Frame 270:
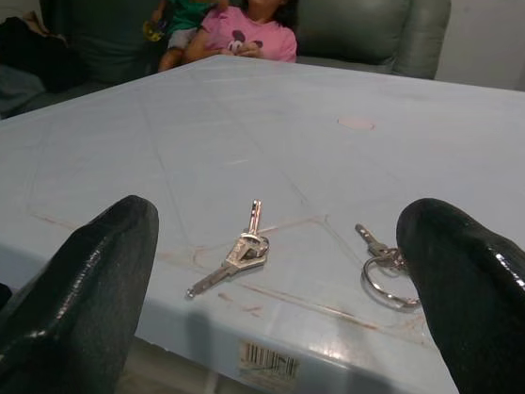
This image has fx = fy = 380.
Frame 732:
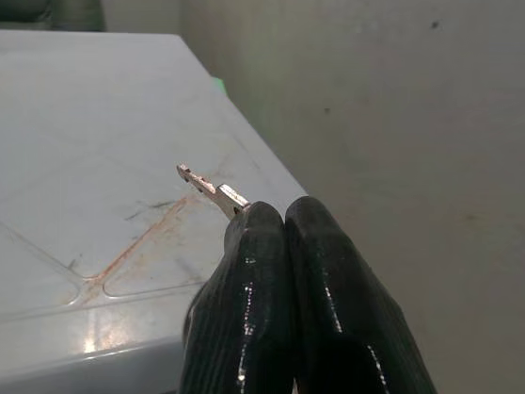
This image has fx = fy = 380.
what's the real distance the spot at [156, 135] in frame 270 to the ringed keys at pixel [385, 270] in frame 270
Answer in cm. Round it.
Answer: 27 cm
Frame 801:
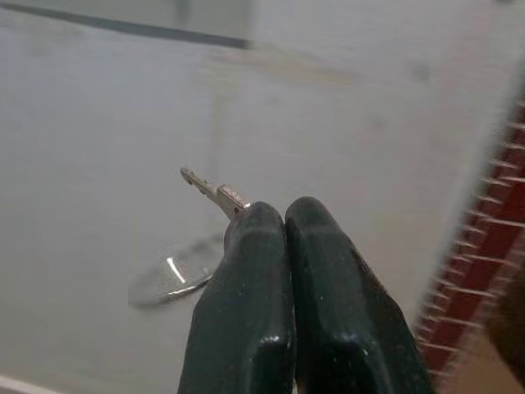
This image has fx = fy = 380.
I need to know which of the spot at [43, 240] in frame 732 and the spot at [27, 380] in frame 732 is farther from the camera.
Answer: Probably the spot at [43, 240] in frame 732.
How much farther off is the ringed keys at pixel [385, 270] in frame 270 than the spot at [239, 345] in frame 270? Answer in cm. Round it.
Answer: by 5 cm
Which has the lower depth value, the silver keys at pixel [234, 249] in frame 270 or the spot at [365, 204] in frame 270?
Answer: That would be the silver keys at pixel [234, 249] in frame 270.
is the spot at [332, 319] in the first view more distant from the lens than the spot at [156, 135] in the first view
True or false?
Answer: False
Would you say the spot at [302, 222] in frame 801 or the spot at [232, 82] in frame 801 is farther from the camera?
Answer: The spot at [232, 82] in frame 801 is further away.
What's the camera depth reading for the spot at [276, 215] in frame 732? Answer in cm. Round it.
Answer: Close to 9 cm.
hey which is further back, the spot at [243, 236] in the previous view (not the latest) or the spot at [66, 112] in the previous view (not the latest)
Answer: The spot at [66, 112] in the previous view (not the latest) lies farther out.
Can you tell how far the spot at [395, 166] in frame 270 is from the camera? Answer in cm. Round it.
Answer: Roughly 38 cm.
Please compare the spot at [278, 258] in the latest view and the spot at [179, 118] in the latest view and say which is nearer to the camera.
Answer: The spot at [278, 258] in the latest view, I think.
